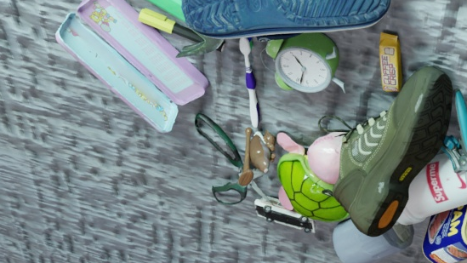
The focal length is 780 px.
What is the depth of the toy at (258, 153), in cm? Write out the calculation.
Edges: (252, 128), (243, 186)
True size across the line of sight ≈ 9.0 cm
Apparent size = √((252 - 243)² + (186 - 128)²) = 59 px
Depth = focal length · true size / apparent size = 780 · 9.0 / 59 = 119.0 cm
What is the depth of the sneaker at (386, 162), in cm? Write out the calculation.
Edges: (442, 70), (351, 220)
True size across the line of sight ≈ 23.7 cm
Apparent size = √((442 - 351)² + (220 - 70)²) = 175 px
Depth = focal length · true size / apparent size = 780 · 23.7 / 175 = 105.6 cm
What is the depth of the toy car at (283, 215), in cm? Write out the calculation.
Edges: (255, 199), (311, 232)
True size across the line of sight ≈ 11.1 cm
Apparent size = √((311 - 255)² + (232 - 199)²) = 65 px
Depth = focal length · true size / apparent size = 780 · 11.1 / 65 = 133.2 cm
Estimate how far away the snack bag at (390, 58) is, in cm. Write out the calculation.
Edges: (387, 31), (392, 92)
True size across the line of sight ≈ 8.0 cm
Apparent size = √((392 - 387)² + (92 - 31)²) = 61 px
Depth = focal length · true size / apparent size = 780 · 8.0 / 61 = 102.3 cm
